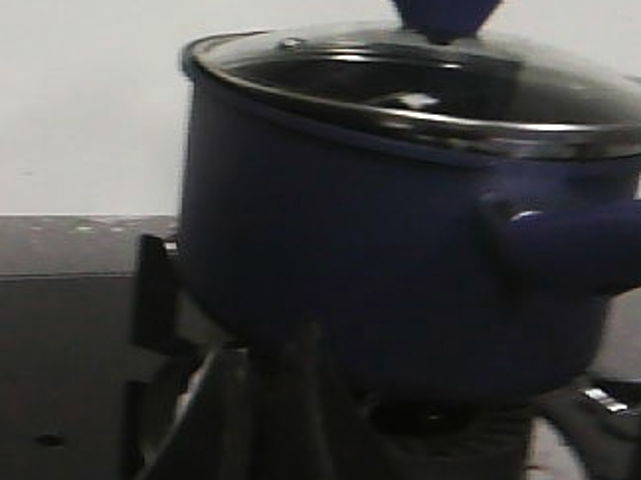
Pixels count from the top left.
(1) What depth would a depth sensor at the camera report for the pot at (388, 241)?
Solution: About 289mm from the camera.
